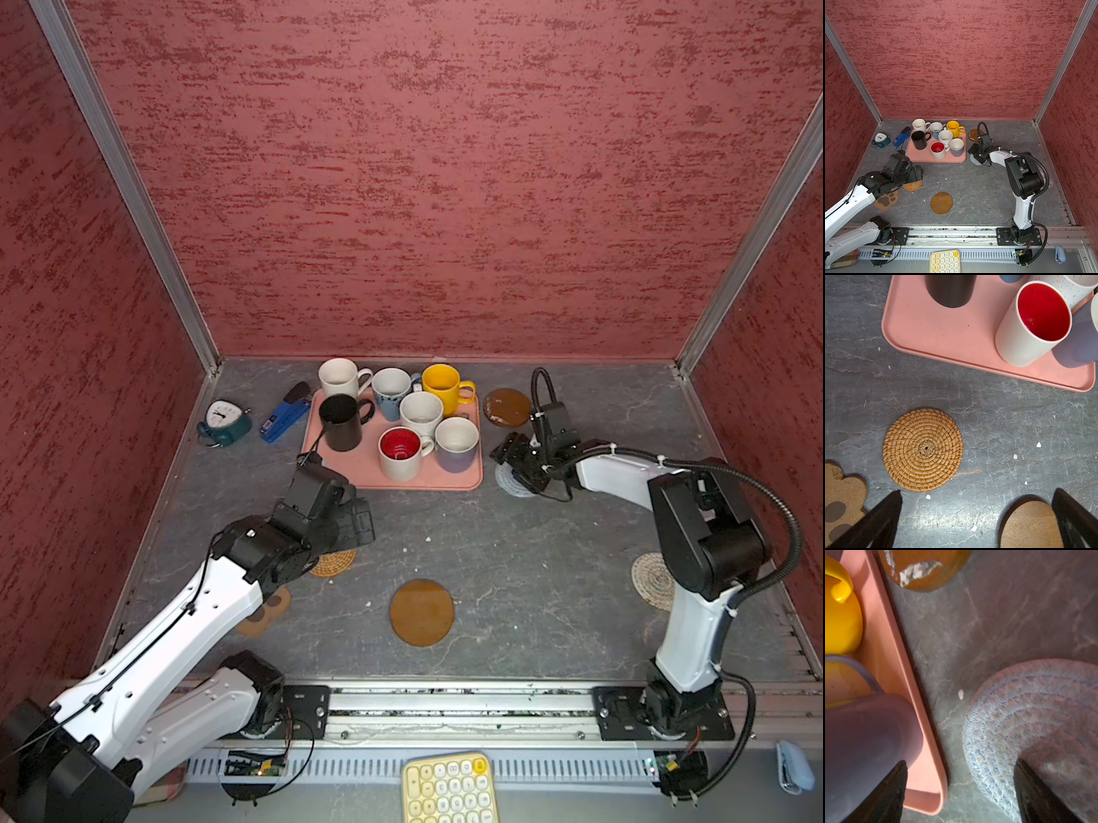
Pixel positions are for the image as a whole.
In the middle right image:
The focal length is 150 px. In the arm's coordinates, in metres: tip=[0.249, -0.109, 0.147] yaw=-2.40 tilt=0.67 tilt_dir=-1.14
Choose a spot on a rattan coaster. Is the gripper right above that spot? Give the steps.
Rattan coaster: at (922, 450)
Going straight down, the gripper lands at: (953, 464)
Error right in the image ≈ -0.043 m
Error up in the image ≈ 0.019 m
Image right, in the arm's axes = (cos(yaw), sin(yaw)) = (cos(-2.40), sin(-2.40)) = (-0.737, -0.675)
Image up, in the arm's axes = (-sin(yaw), cos(yaw)) = (0.675, -0.737)
Move = error right × image right + error up × image up = -0.043 × (-0.737, -0.675) + 0.019 × (0.675, -0.737) = (0.045, 0.015) m
Goal = tip + move = (0.249, -0.109) + (0.045, 0.015) = (0.294, -0.094) m
Distance to move = √(0.045² + 0.015²) = 0.047 m
Lined up (within 0.02 m)? 0.047 ≥ 0.02, so no
